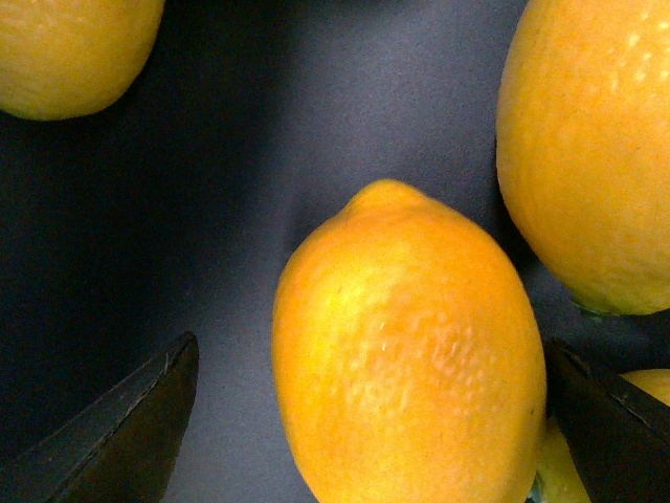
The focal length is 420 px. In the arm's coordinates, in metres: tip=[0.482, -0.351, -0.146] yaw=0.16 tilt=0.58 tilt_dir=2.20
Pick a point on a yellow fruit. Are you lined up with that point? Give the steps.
Yellow fruit: pixel (408, 361)
Going straight down, the gripper lands at: (367, 350)
Offset right in the picture ≈ 0.012 m
Offset up in the picture ≈ 0.006 m (measured parallel to the ground, though from here the point appears below the landing spot)
Picture right, in the arm's axes = (cos(yaw), sin(yaw)) = (cos(0.16), sin(0.16)) = (0.987, 0.159)
Picture up, in the arm's axes = (-sin(yaw), cos(yaw)) = (-0.159, 0.987)
Move = offset right × picture right + offset up × picture up = 0.012 × (0.987, 0.159) + 0.006 × (-0.159, 0.987) = (0.011, 0.008) m
Goal = tip + move = (0.482, -0.351) + (0.011, 0.008) = (0.493, -0.343) m
Length of the move = √(0.011² + 0.008²) = 0.014 m
Lined up (within 0.02 m)? 0.014 < 0.02, so yes
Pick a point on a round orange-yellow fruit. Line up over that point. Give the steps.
Round orange-yellow fruit: pixel (73, 55)
Going straight down, the gripper lands at: (367, 350)
Offset right in the picture ≈ -0.074 m
Offset up in the picture ≈ 0.073 m
Picture right, in the arm's axes = (cos(yaw), sin(yaw)) = (cos(0.16), sin(0.16)) = (0.987, 0.159)
Picture up, in the arm's axes = (-sin(yaw), cos(yaw)) = (-0.159, 0.987)
Move = offset right × picture right + offset up × picture up = -0.074 × (0.987, 0.159) + 0.073 × (-0.159, 0.987) = (-0.085, 0.060) m
Goal = tip + move = (0.482, -0.351) + (-0.085, 0.060) = (0.397, -0.291) m
Length of the move = √((-0.085)² + 0.060²) = 0.104 m
Lined up before moving (within 0.02 m)? 0.104 ≥ 0.02, so no
